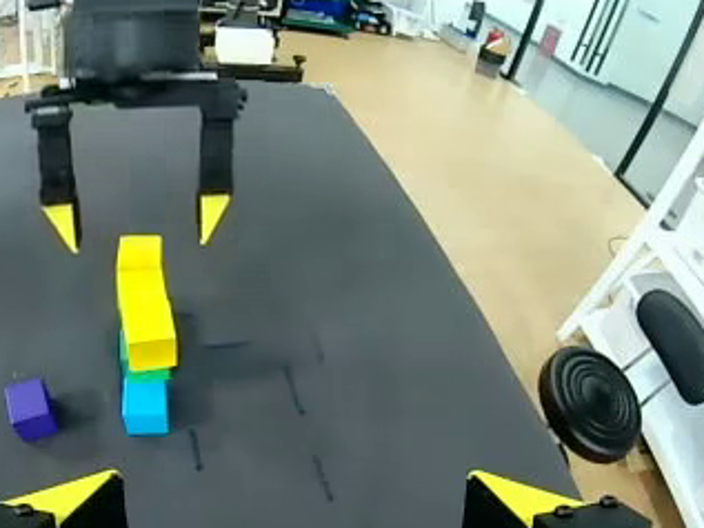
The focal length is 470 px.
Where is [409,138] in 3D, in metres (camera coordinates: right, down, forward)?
(0.318, -0.684, 2.484)

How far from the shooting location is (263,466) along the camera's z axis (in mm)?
300

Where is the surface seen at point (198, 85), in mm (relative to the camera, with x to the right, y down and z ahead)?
(-86, -106, 250)

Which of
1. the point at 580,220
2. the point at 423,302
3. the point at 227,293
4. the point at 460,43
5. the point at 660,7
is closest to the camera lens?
the point at 227,293

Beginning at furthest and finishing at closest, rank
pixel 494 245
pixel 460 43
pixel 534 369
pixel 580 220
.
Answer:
pixel 460 43 → pixel 580 220 → pixel 494 245 → pixel 534 369

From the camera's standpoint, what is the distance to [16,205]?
1.370 ft

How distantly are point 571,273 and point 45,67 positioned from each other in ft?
10.269

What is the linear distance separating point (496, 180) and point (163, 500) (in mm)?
2402

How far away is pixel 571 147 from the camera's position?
3240 mm

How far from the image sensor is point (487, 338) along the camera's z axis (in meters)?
0.449

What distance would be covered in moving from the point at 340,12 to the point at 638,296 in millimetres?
3497

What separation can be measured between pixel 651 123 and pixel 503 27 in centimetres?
196.3

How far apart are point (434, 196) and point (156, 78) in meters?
1.943

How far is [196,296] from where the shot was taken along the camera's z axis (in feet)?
1.298

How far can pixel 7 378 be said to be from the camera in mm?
284

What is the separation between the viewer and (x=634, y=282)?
1306 mm

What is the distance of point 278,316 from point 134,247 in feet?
0.482

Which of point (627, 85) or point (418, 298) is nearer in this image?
point (418, 298)

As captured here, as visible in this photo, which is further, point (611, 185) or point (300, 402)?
point (611, 185)

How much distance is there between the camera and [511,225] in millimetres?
2113

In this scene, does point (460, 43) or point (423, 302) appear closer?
point (423, 302)

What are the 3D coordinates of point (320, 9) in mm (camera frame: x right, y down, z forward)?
(-223, -2210, 3631)

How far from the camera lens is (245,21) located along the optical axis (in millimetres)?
2312
